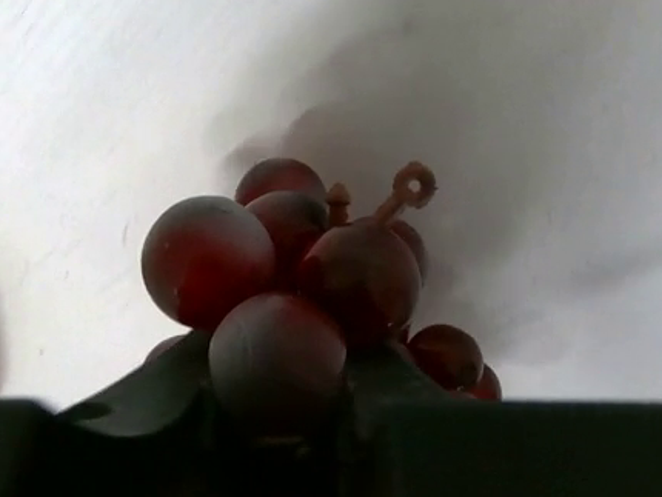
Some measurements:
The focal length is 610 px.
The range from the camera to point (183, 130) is 15.8 centimeters.
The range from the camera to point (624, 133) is 14.4 centimeters.
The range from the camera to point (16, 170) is 17.6 centimeters.
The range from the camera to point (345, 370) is 9.7 centimeters.
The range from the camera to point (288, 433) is 9.3 centimeters.
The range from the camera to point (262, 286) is 10.9 centimeters.
